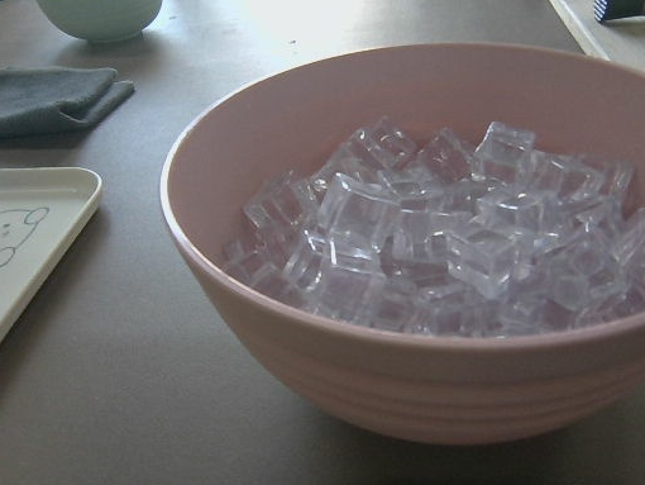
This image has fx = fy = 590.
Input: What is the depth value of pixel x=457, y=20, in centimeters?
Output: 61.1 centimeters
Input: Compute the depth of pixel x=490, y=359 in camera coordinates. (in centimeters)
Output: 13.3 centimeters
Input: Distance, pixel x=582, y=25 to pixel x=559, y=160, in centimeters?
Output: 34.4 centimeters
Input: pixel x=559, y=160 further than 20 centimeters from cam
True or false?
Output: true
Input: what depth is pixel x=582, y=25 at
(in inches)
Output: 20.8 inches
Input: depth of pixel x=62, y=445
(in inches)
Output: 9.2 inches
